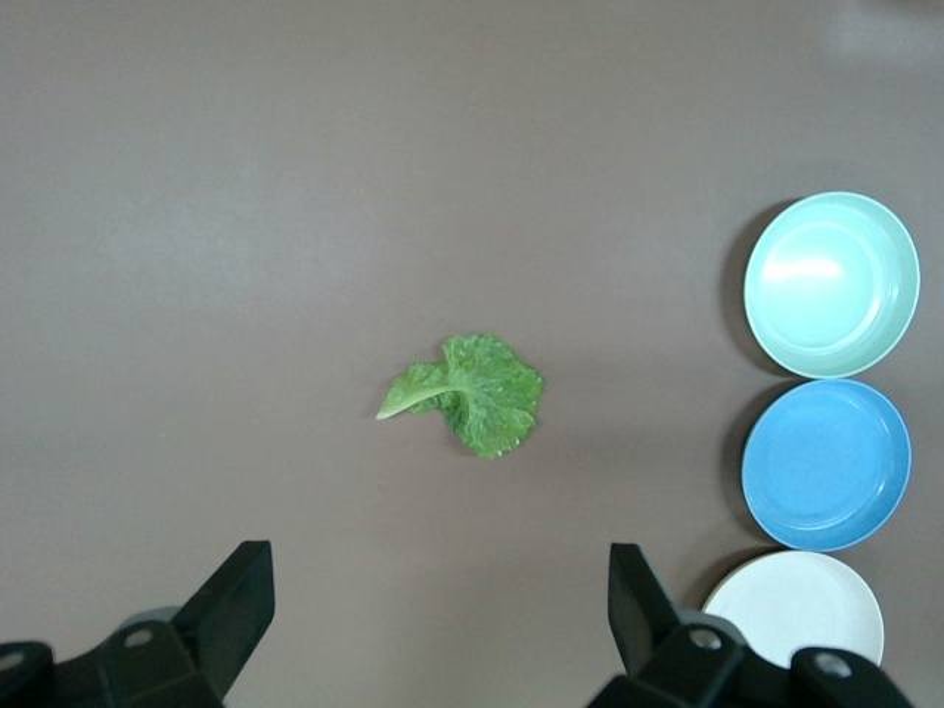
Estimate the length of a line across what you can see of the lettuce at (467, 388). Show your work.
True size ≈ 14.4 cm
Edge pixels: (408, 366), (535, 414)
Apparent size = √((535 - 408)² + (414 - 366)²) = 136 px
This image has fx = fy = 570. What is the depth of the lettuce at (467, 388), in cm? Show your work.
Distance = focal length × true size / apparent size = 570 × 14.4 / 136 = 60.4 cm
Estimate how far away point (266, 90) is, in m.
0.566
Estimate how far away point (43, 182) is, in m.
0.560
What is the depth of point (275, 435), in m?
0.606
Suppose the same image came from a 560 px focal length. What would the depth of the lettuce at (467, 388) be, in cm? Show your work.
Distance = focal length × true size / apparent size = 560 × 14.4 / 136 = 59.3 cm
